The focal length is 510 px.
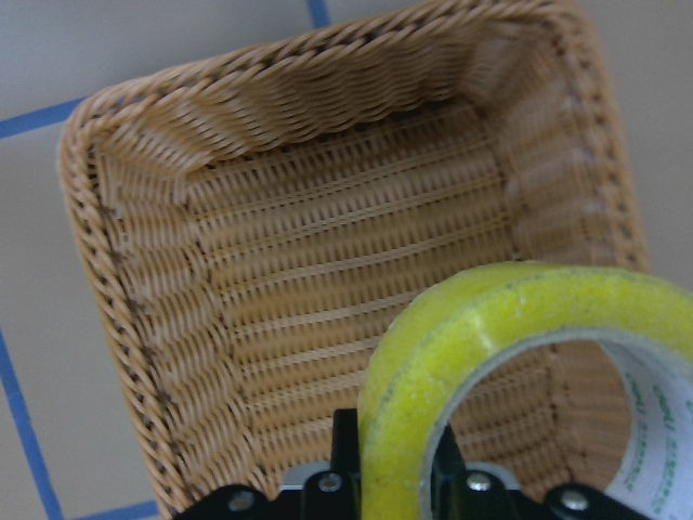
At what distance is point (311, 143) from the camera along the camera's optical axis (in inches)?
11.32

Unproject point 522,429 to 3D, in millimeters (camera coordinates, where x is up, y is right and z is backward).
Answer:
(-103, 100, -304)

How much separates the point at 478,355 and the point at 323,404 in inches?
7.94

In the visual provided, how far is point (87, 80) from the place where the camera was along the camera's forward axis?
292 mm

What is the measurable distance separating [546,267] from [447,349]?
0.116ft

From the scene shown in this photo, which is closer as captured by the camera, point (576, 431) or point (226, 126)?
point (226, 126)

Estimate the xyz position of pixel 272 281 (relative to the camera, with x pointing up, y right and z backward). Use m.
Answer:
(-0.013, -0.049, -0.298)

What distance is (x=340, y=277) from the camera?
298 mm

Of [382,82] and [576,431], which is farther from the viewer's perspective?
[576,431]

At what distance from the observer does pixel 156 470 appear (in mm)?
243

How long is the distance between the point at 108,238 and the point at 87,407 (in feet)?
0.475

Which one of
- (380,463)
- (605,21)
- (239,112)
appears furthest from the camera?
(605,21)

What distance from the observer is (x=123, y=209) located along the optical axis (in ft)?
0.817

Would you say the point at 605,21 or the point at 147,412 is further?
the point at 605,21

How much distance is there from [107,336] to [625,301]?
0.217m

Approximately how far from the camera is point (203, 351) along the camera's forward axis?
28.1cm

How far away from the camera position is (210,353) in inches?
11.30

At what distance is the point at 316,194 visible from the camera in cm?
29.1

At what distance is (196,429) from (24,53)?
23.5 centimetres

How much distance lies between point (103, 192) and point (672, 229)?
31.3 centimetres

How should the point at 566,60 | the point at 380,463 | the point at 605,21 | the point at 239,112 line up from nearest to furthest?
the point at 380,463, the point at 566,60, the point at 239,112, the point at 605,21

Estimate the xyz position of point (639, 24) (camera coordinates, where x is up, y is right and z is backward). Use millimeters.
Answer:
(131, 159, -283)

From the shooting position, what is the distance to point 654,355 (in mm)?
135
